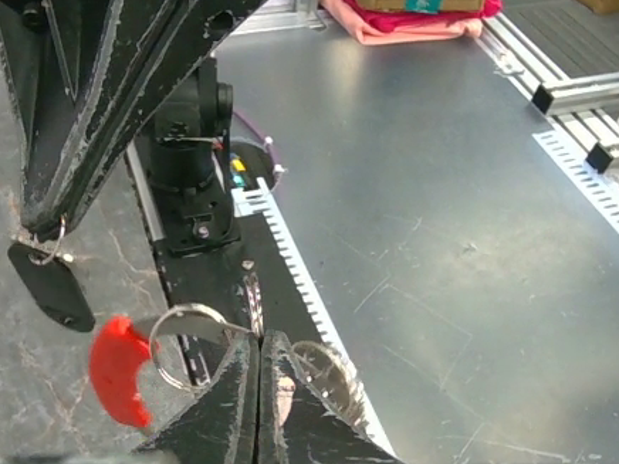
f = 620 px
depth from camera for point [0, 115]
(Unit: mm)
662 mm
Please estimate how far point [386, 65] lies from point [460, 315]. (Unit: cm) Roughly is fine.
39 cm
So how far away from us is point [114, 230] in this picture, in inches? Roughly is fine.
23 in
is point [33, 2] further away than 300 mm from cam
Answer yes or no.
no
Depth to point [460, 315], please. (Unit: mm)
560 mm
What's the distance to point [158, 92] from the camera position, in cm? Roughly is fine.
18 cm
